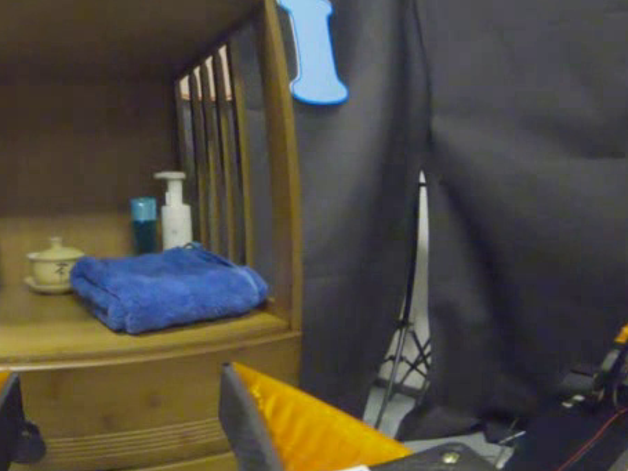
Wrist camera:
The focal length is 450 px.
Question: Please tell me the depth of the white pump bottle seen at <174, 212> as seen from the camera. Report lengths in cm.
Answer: 62.7 cm

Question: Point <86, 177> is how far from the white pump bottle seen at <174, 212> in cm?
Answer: 16.5 cm

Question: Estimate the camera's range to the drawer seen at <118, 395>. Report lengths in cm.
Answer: 33.9 cm

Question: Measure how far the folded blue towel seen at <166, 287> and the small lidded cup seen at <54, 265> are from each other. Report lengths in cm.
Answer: 21.6 cm

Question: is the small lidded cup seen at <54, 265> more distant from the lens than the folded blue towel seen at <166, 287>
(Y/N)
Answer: Y

